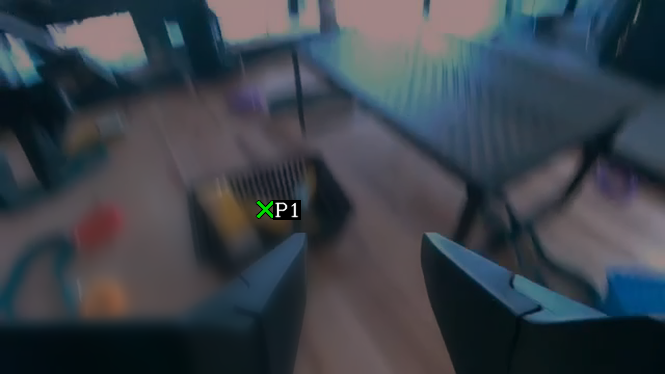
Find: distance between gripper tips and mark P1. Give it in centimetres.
27.8
